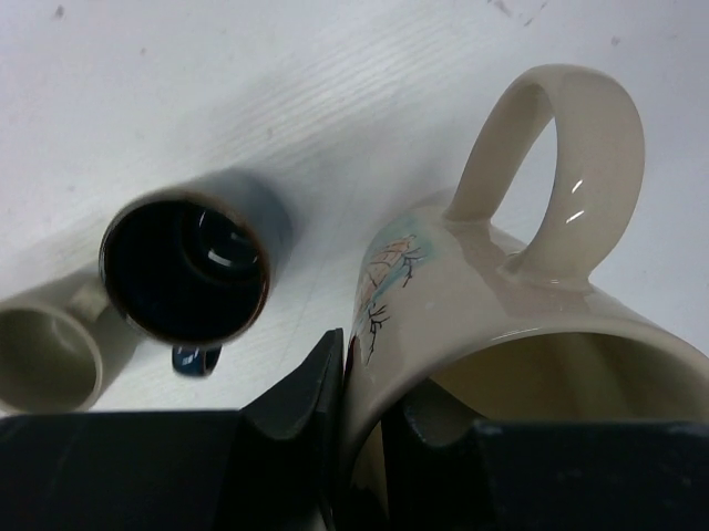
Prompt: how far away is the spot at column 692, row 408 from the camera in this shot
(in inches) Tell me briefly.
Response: It's roughly 4.1 in from the lens.

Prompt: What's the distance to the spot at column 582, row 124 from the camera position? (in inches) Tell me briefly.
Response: Around 3.4 in.

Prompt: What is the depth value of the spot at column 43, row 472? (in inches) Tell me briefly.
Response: Around 1.2 in.

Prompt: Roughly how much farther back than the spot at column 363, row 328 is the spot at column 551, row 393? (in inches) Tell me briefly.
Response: It's 1.1 in deeper.

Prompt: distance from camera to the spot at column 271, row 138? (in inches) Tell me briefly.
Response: I'd say 8.8 in.

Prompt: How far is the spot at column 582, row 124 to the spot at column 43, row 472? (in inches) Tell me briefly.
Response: Roughly 3.8 in in a straight line.

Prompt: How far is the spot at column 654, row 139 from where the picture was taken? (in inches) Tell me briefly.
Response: About 8.9 in from the camera.

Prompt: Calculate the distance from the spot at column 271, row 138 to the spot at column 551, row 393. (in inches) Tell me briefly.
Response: Roughly 6.8 in.

